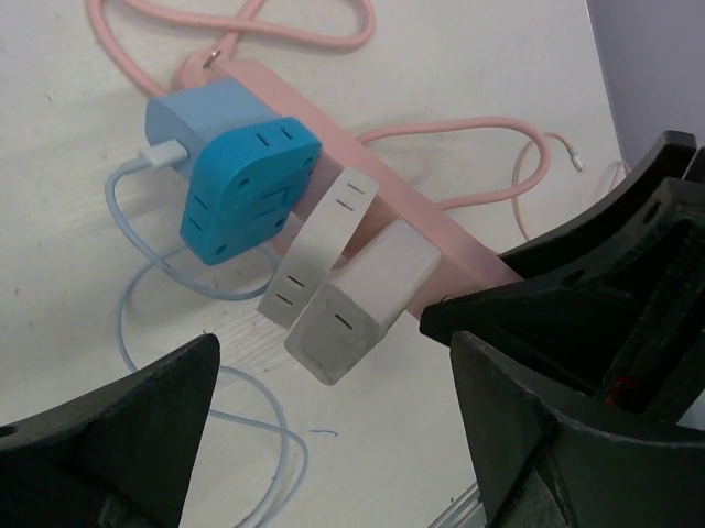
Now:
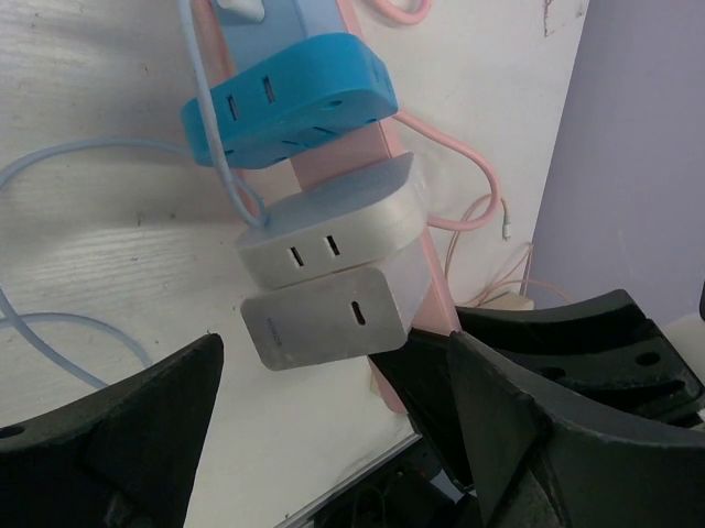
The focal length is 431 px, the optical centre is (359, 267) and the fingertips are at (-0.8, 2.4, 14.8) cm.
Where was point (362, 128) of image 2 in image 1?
[315, 165]
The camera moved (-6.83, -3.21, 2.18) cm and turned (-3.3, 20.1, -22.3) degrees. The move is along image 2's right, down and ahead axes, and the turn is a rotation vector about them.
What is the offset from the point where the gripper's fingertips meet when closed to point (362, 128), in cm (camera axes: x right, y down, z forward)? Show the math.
Match in image 1: (315, 165)
Lens distortion: small
Corrected for the turn = (315, 165) rotated by (3.3, -20.1, 22.3) degrees = (206, 87)
Parallax in x = 206 − 362 = -156 px
Pixels from centre = 206 − 359 = -153 px
Depth = (focal length × move right − pixels from centre × move ahead) ÷ parallax = (431 × (-6.83) − (-153) × 2.18) ÷ (-156) = (-2943.73 − (-333.54)) ÷ (-156) = -2610.19 ÷ (-156) = 16.7 cm
Right of the camera = (x − centre x) × depth ÷ focal length = (362 − 359) × 16.7 ÷ 431 = 0.1 cm
Down from the camera = (y − centre y) × depth ÷ focal length = (128 − 267) × 16.7 ÷ 431 = -5.4 cm
Offset = (right, down, depth) − fingertips = (0.1, -5.4, 16.7) − (-0.8, 2.4, 14.8) = (0.9, -7.8, 1.9) cm
Between the fingers? no
